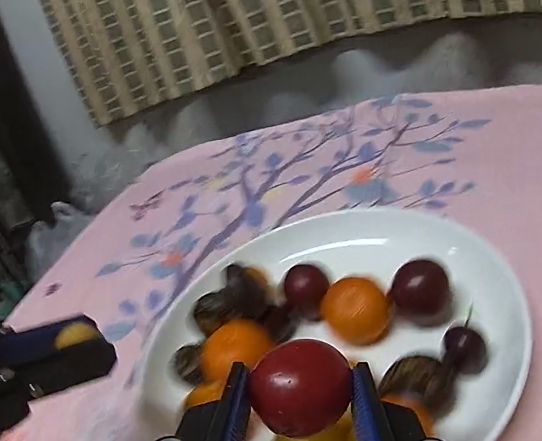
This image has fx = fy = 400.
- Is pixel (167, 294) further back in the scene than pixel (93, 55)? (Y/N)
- N.
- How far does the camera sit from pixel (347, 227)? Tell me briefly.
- 0.328 meters from the camera.
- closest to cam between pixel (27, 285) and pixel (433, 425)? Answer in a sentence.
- It's pixel (433, 425).
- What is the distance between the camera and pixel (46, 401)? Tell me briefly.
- Close to 0.317 meters.
